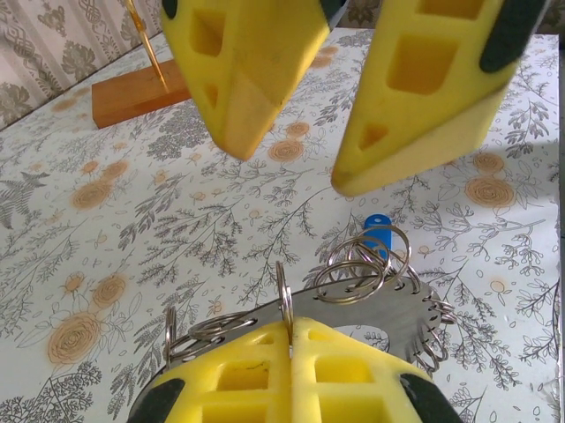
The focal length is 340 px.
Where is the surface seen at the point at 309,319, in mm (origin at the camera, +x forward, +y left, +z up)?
(90, -6, -28)

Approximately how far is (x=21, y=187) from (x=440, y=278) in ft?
1.517

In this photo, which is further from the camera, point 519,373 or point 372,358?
point 519,373

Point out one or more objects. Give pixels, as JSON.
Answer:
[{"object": "keyring", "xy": [379, 310]}]

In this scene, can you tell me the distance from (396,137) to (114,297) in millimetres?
280

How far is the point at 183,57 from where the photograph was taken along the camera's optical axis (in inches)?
3.41

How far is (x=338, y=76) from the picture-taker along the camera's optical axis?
18.91 inches

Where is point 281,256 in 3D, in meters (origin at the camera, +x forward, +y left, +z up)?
(0.284, 0.004, -0.036)

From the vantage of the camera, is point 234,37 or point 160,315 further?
point 160,315

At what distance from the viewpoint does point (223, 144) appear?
0.088 m

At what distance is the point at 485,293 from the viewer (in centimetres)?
23.7

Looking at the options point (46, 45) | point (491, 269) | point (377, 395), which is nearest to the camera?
point (377, 395)

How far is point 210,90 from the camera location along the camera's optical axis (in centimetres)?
8.5

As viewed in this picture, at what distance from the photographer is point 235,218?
32.2cm

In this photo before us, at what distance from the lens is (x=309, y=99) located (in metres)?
0.448

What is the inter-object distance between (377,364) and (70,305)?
29.3cm

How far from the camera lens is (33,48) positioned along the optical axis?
0.541m

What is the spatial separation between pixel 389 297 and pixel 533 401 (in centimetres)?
13.4
